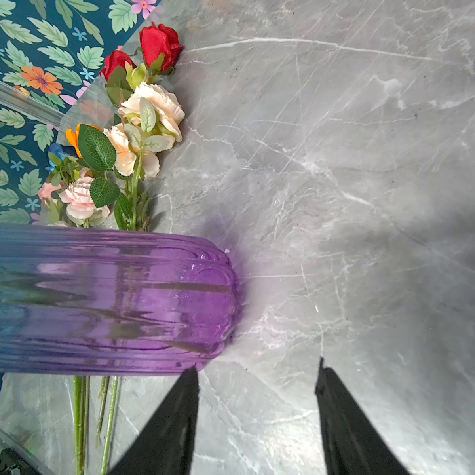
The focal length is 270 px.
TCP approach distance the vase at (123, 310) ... 7.4 cm
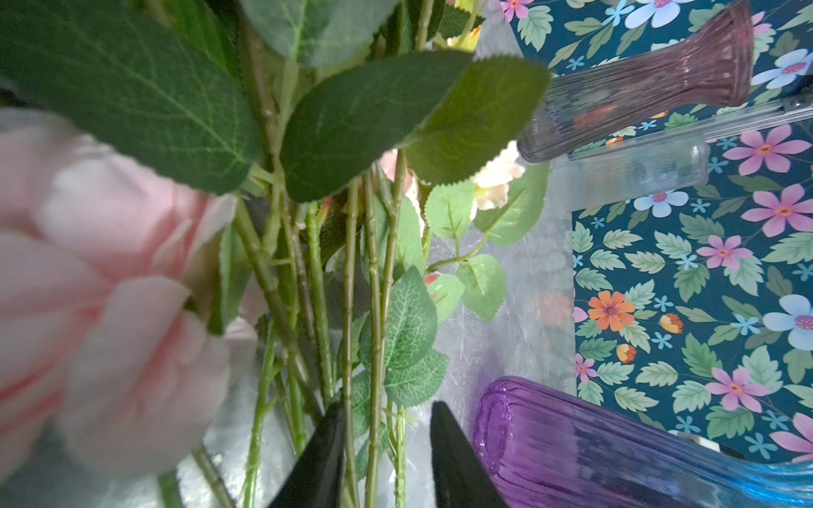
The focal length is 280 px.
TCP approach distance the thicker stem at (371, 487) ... 0.7 cm
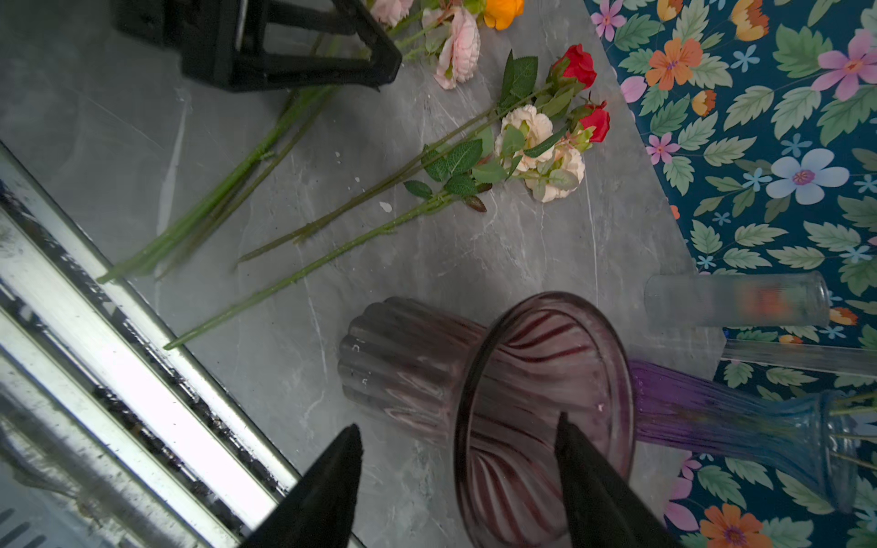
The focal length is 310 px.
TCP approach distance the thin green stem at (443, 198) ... 26.7 cm
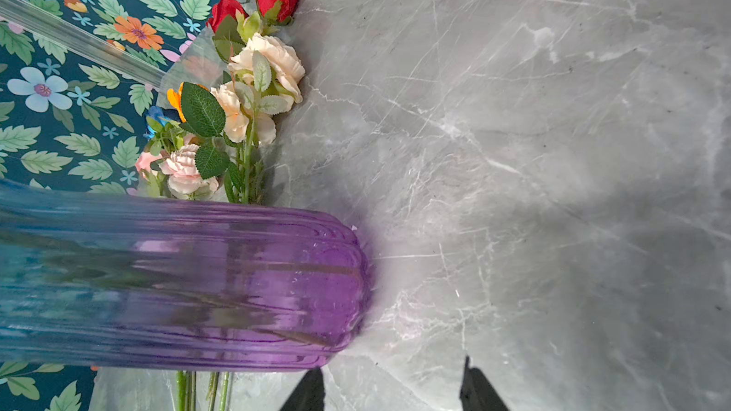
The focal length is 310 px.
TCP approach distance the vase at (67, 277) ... 6.1 cm
